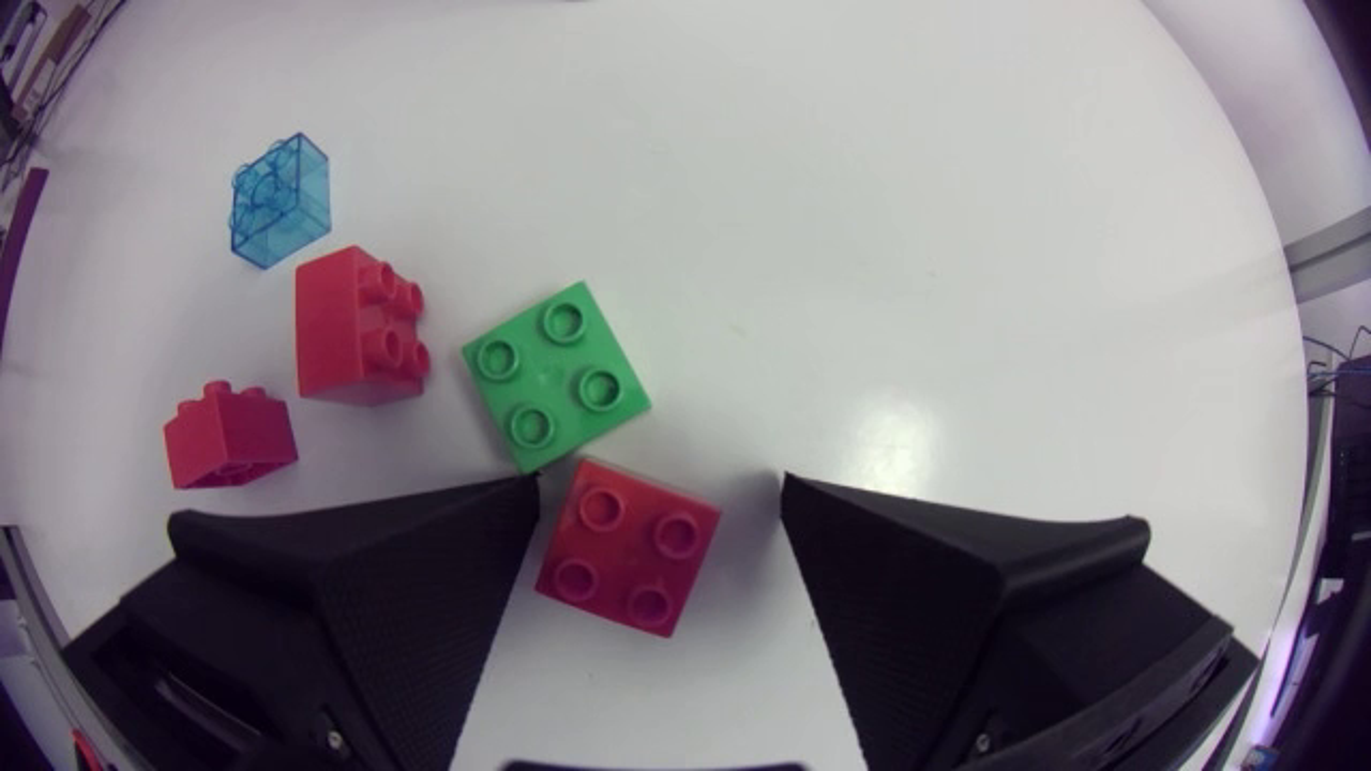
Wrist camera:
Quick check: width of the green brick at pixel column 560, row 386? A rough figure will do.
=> Approximately 3 centimeters.
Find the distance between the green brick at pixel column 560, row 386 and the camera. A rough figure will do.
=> Approximately 10 centimeters.
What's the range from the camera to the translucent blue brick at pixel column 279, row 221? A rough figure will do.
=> Approximately 11 centimeters.
